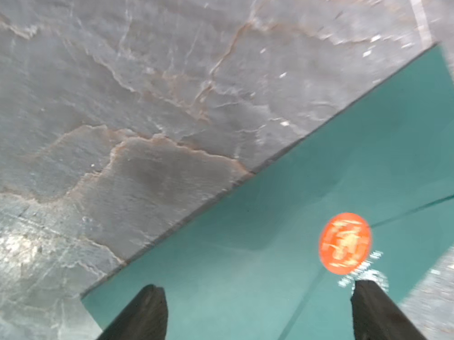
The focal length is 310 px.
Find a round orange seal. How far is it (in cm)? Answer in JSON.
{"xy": [346, 238], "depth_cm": 16.4}
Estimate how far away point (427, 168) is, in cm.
18.3
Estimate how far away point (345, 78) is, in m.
0.163
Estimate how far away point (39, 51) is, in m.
0.117
